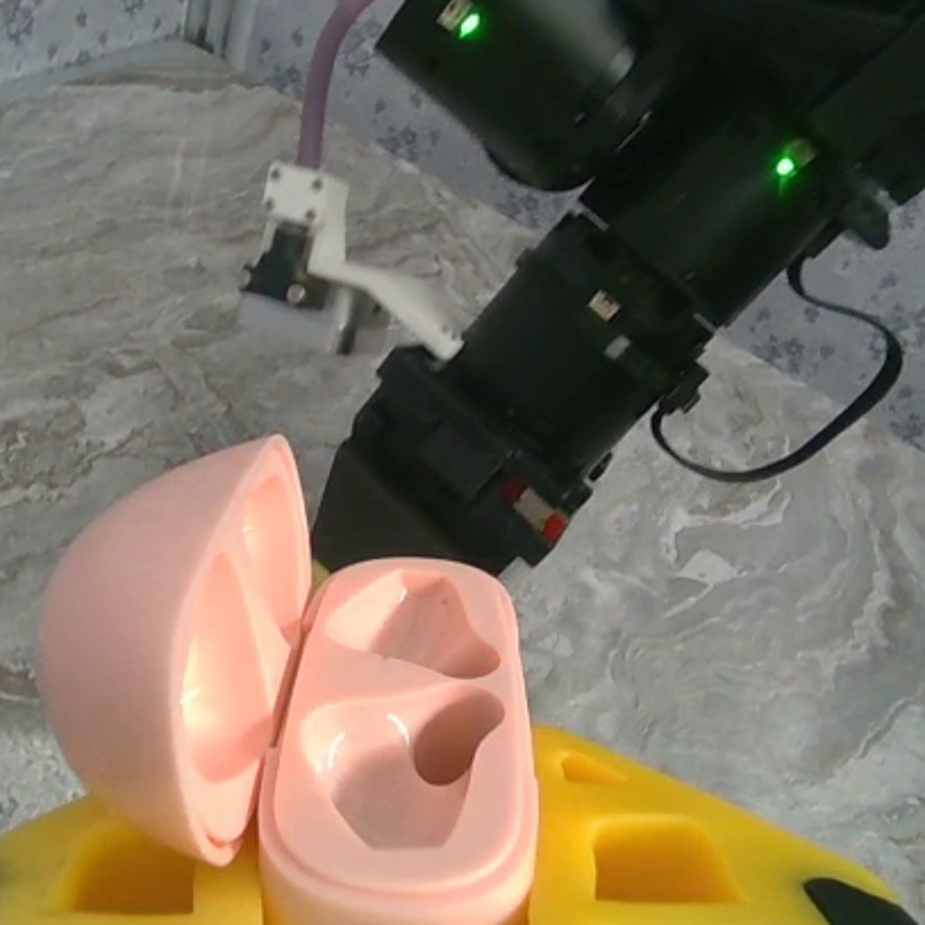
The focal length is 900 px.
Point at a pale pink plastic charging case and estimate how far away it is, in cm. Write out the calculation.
Location: (362, 717)
Edge pixels: (48, 714), (528, 714)
Span in pixels = 528 − 48 = 480 px
Actual span ≈ 3.8 cm
Distance = focal length × actual span / span in pixels = 900 × 3.8 / 480 = 7.1 cm
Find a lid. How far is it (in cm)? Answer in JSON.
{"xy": [176, 598], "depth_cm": 5.9}
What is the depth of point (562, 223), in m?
0.25
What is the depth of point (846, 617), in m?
0.45
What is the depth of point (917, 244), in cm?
60.0
